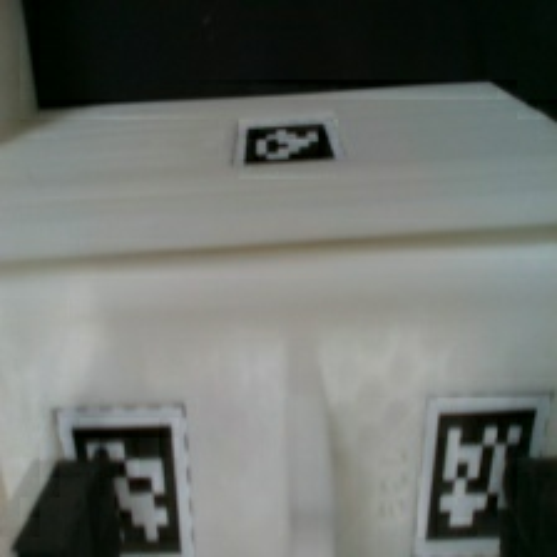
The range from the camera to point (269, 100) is 12 cm.
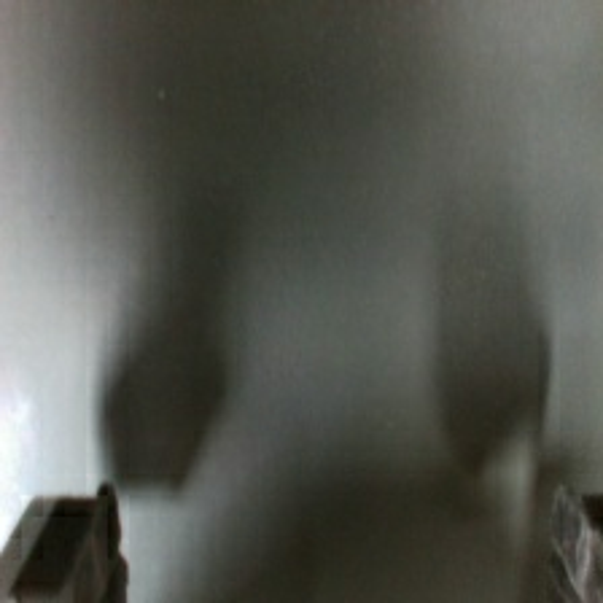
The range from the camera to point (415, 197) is 8 cm.
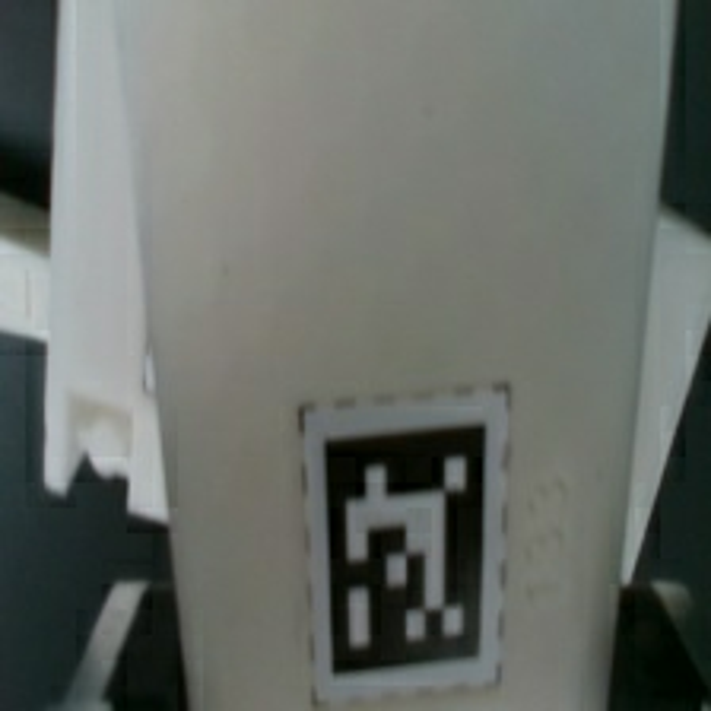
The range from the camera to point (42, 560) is 26 cm.
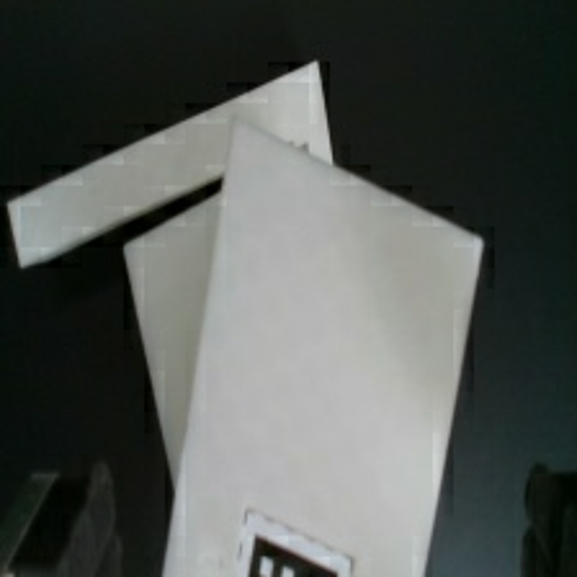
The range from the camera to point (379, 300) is 9 cm.
